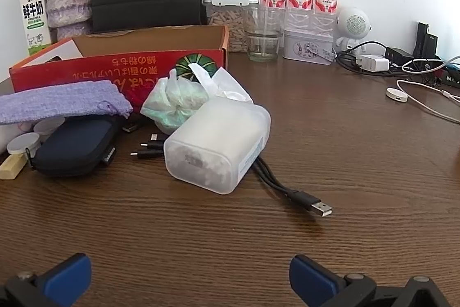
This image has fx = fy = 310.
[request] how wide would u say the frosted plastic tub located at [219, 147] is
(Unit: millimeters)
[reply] roughly 65 millimeters
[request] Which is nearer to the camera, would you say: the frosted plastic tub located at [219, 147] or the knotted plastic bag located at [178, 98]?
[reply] the frosted plastic tub
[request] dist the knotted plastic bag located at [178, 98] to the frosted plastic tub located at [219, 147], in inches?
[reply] roughly 3.2 inches
